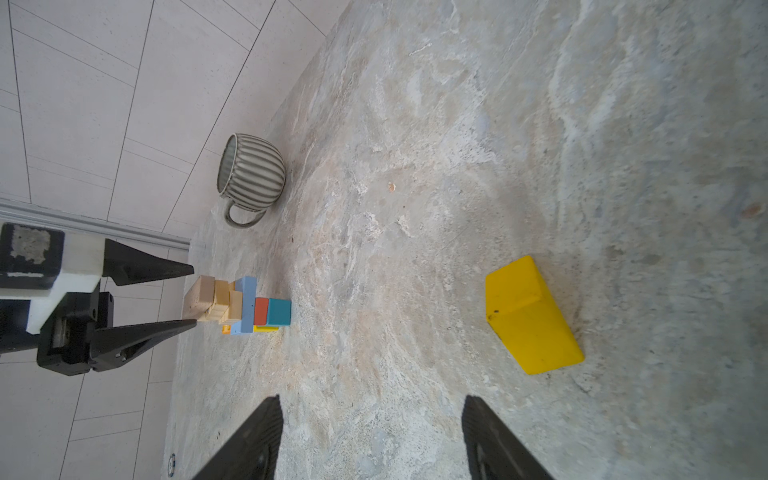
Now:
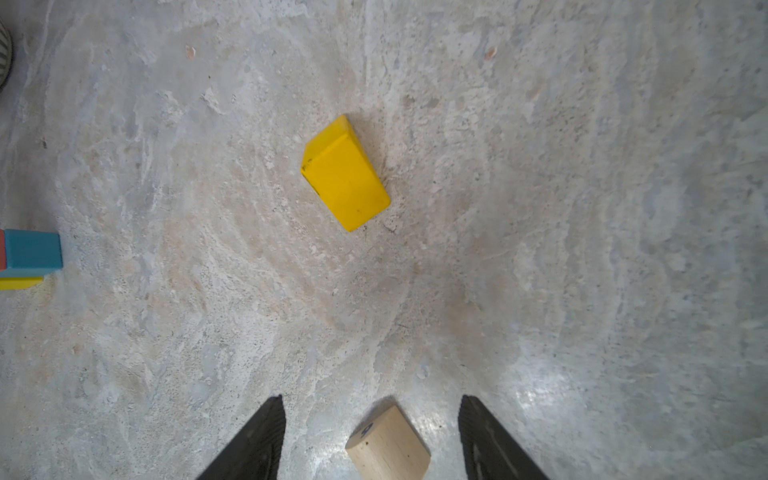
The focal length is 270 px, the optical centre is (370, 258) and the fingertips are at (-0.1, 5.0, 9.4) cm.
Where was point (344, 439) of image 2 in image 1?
out of view
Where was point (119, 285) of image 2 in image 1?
[321, 351]
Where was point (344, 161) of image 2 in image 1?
[535, 318]
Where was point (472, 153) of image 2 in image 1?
[719, 330]
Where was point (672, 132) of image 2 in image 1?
out of view
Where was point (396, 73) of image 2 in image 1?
[598, 221]
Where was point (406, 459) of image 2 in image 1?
out of view
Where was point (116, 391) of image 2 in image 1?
[308, 432]
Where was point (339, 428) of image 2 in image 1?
out of view
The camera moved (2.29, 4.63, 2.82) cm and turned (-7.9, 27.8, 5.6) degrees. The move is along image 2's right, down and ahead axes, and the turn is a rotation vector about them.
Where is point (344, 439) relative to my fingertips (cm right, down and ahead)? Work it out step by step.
Match in image 1: out of view, so can't triangulate
Depth ≈ 15.4 cm
Right of the camera ≈ -1.4 cm
Down from the camera ≈ 9.6 cm
From the fingertips = (right, down, depth) - fingertips = (-1.4, 9.6, 15.4) - (-0.1, 5.0, 9.4) = (-1.3, 4.6, 6.0) cm
Is that point where the fingertips would close? no
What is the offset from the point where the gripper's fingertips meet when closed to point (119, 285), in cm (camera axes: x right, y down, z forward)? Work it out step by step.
Match in image 1: (321, 351)
Lens distortion: small
Without the rotation = (321, 351) rotated by (7.9, -27.8, -5.6) degrees = (175, 339)
Parallax in x = 175 - 119 = 56 px
Pixels from centre = 175 - 370 = -195 px
Depth = (focal length · move right - pixels from centre · move ahead) / parallax = (270 · 2.29 - (-195) · 2.82) / 56 = (618.3 - (-549.9)) / 56 = 1168.2 / 56 = 20.9 cm
Right of the camera ≈ -19.4 cm
Down from the camera ≈ 1.8 cm
From the fingertips = (right, down, depth) - fingertips = (-19.4, 1.8, 20.9) - (-0.1, 5.0, 9.4) = (-19.3, -3.2, 11.5) cm
Is that point where the fingertips would close? no
